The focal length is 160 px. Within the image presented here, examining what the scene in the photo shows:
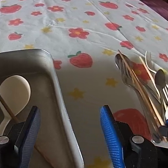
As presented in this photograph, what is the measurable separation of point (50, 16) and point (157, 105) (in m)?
0.379

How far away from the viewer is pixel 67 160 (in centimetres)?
19.3

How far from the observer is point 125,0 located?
0.665 meters

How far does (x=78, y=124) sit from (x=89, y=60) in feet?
0.482

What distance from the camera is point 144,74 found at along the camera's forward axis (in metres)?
0.328

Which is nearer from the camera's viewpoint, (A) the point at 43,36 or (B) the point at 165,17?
(A) the point at 43,36

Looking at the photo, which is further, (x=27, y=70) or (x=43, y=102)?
(x=27, y=70)

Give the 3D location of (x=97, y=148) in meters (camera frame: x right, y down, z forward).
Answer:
(0.020, 0.090, 0.209)

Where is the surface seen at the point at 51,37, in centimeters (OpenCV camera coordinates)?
(-7.9, -11.3, 36.7)

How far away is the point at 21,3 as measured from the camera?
1.611 feet

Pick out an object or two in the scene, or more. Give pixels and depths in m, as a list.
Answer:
- white spoon [16,90]: 0.222 m
- metal tray [61,101]: 0.192 m

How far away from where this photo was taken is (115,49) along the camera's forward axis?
373 mm

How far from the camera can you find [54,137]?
21.1cm

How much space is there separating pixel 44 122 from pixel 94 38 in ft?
0.828

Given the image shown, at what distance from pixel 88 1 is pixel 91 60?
0.376 metres

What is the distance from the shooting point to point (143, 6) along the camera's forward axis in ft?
2.129

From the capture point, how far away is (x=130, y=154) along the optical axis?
2.87 inches

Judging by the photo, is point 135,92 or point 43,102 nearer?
point 43,102
